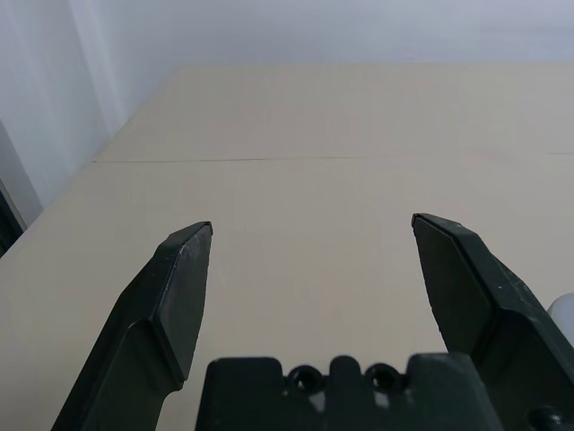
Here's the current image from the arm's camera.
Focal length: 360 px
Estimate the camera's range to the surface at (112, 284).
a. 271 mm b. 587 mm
a. 271 mm
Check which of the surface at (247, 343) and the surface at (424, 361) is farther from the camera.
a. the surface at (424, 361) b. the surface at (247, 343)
b. the surface at (247, 343)
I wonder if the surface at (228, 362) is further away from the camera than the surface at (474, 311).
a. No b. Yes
a. No
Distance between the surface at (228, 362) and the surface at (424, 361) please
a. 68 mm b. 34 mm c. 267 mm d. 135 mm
b. 34 mm
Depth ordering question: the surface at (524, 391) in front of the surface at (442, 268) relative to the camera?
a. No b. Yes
b. Yes
